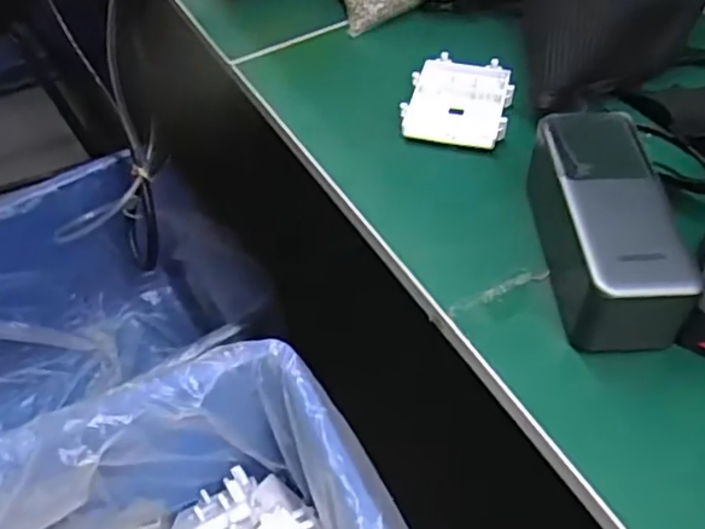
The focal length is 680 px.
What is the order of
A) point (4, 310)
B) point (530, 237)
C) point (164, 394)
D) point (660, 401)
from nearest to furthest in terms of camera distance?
point (660, 401), point (530, 237), point (164, 394), point (4, 310)

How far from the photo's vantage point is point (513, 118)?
44.1 centimetres

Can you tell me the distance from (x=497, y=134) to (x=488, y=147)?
1.0 cm

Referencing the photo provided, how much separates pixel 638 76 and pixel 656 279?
0.631 feet

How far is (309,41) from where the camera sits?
52.1 cm

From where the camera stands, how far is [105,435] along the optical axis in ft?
1.62

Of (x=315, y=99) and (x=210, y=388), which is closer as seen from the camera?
(x=315, y=99)

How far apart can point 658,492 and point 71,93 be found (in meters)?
1.26

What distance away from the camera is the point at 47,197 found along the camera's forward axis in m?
1.00

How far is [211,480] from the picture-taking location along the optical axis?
64.3 cm

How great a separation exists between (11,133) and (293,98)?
4.074ft

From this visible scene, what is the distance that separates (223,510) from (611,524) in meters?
0.40

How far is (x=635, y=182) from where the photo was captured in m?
0.35

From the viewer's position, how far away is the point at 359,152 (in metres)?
0.44

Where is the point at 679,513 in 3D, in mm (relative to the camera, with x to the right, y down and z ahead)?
(163, 124, 336)

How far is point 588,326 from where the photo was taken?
1.074ft

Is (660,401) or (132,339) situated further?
(132,339)

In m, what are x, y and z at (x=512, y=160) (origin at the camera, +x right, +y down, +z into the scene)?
(0.100, -0.065, 0.425)

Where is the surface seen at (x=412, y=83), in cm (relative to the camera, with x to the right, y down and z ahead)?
(4.1, -12.4, 47.0)

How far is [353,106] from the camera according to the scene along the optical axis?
46.5 centimetres

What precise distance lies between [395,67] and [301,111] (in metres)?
0.08

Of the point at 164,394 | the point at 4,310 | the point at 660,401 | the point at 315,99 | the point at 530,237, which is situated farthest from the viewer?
the point at 4,310
